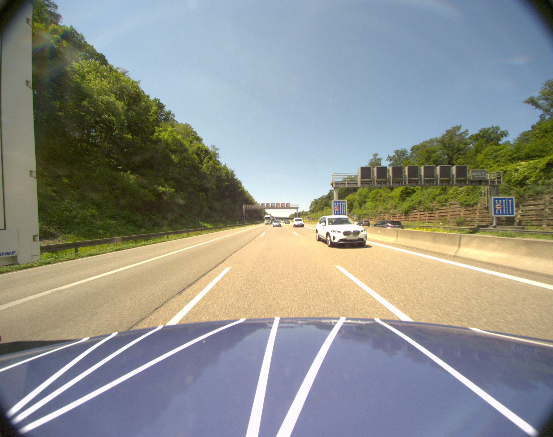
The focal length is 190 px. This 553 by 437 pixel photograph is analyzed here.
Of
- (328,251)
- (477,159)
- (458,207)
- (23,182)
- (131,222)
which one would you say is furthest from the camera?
(477,159)

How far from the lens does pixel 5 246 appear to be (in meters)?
1.93

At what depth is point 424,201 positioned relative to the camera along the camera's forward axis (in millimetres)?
39185

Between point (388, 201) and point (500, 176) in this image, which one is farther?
point (388, 201)

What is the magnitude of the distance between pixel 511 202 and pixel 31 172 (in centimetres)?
3714

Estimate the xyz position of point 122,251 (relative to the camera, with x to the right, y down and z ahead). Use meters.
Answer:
(-9.37, 1.84, 11.72)

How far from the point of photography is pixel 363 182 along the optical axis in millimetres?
23676

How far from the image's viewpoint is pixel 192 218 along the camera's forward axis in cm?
3431

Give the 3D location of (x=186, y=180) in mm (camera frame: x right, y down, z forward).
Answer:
(-20558, -9043, 43917)

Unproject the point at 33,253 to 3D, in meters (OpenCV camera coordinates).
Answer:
(-2.68, 0.36, 2.13)

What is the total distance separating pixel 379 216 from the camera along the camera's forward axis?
184 ft

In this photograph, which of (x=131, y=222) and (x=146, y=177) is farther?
(x=146, y=177)

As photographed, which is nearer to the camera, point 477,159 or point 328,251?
point 328,251

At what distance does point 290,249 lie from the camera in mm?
10610

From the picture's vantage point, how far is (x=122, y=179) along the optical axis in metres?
23.4

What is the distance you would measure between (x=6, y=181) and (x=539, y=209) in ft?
125

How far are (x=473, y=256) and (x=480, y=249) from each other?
0.28 meters

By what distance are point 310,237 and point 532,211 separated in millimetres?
27396

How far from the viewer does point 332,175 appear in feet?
80.6

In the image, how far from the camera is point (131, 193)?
71.5 ft

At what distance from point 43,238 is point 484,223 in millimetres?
40620

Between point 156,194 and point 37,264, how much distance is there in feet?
90.9

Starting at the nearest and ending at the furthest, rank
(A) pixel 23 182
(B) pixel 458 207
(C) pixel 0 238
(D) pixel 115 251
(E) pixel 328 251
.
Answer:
(C) pixel 0 238
(A) pixel 23 182
(E) pixel 328 251
(D) pixel 115 251
(B) pixel 458 207
